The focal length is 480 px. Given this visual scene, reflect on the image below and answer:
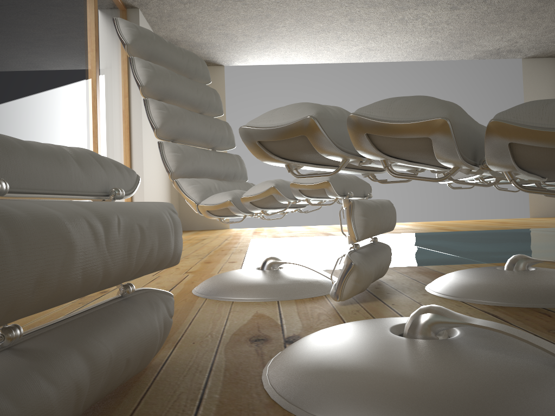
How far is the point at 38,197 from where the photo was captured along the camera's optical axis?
0.62 m

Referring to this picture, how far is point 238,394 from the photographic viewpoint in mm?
730

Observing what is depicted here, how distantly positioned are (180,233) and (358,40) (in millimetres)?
5980

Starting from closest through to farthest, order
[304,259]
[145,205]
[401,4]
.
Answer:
1. [145,205]
2. [304,259]
3. [401,4]

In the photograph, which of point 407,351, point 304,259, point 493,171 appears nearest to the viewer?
point 493,171

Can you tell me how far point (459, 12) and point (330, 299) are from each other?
5069 mm

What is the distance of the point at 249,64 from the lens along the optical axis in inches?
282

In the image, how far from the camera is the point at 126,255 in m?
0.64

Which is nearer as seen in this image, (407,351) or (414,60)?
(407,351)

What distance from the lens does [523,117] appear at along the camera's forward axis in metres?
0.48

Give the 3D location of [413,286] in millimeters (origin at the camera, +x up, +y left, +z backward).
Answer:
(-315, -461, -1624)

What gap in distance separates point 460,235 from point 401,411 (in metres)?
3.72

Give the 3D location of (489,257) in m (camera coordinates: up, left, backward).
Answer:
(-0.32, -1.05, -2.38)

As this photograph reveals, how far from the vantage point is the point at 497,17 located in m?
5.69

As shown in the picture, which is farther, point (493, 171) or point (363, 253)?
point (363, 253)

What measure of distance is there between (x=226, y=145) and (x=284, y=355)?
132 centimetres

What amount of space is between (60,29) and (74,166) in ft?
10.3

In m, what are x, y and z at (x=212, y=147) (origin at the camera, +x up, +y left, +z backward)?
(0.19, 0.27, -1.98)

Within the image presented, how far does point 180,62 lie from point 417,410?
1646mm

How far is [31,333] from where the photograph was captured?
561mm

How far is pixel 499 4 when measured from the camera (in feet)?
17.4

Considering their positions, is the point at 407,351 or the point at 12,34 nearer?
the point at 407,351

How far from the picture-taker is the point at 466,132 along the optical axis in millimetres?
586
